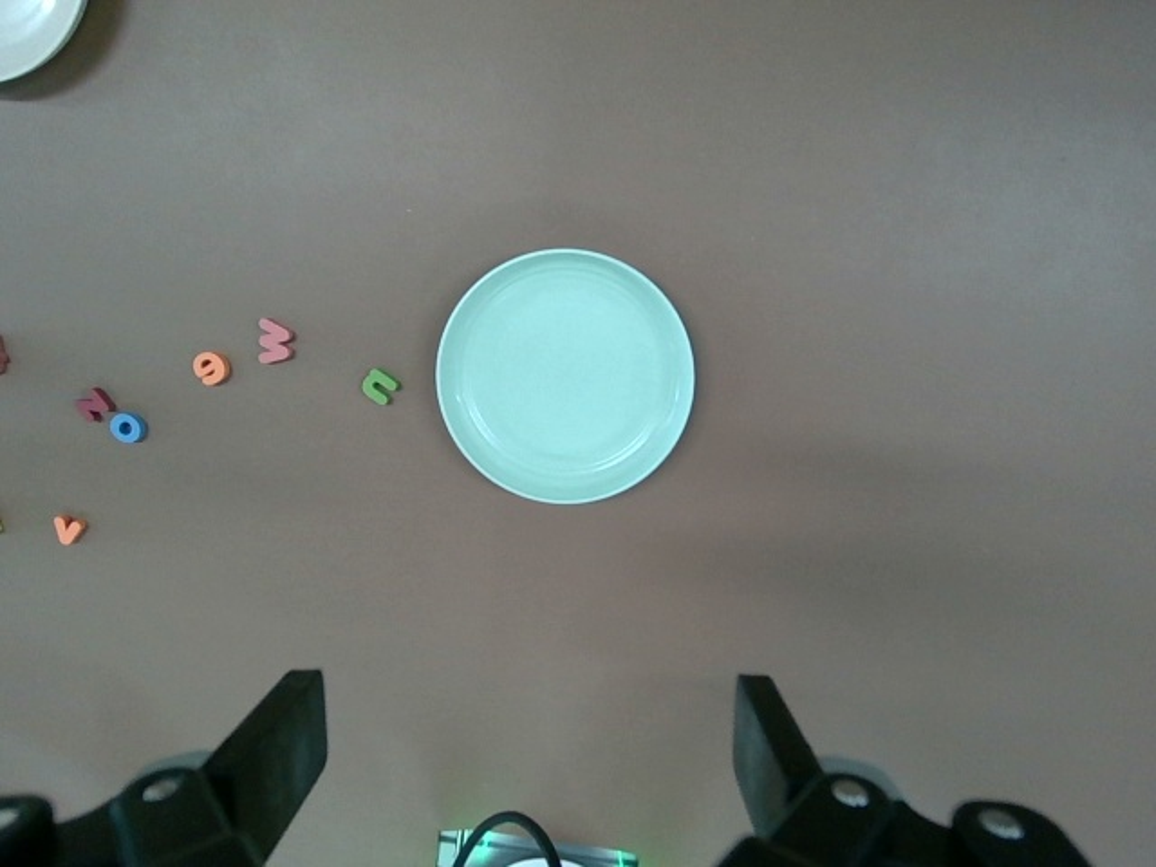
the round medium-blue shallow plate at 564,353_width: 19.8 cm
the round medium-blue shallow plate at 564,353 z distance from camera: 55.3 cm
